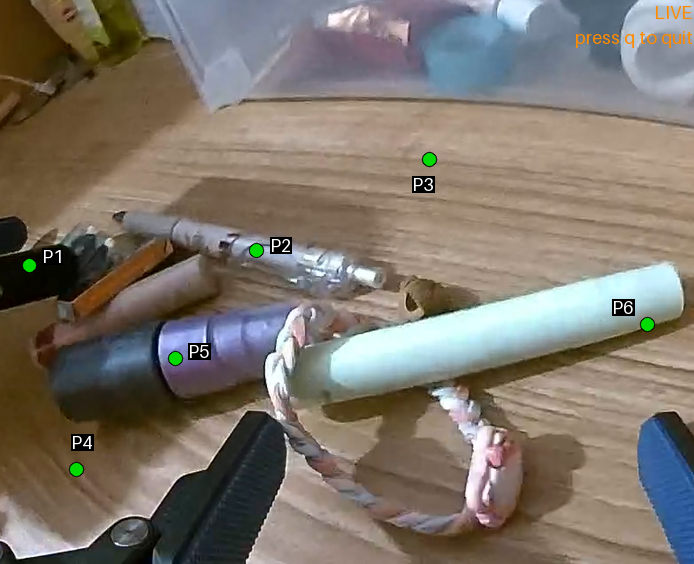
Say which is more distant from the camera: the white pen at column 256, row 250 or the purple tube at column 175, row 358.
the white pen
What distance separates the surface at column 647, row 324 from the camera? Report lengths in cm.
12.1 centimeters
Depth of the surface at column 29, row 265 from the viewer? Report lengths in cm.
18.2 centimeters
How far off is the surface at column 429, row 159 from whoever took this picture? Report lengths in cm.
20.1 centimeters
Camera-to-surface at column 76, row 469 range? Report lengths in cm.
16.4 centimeters
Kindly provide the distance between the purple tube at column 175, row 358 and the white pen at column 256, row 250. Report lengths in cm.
5.1 centimeters
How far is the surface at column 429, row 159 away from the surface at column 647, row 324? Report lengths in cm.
10.8 centimeters
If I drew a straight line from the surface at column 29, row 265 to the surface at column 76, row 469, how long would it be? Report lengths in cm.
7.5 centimeters
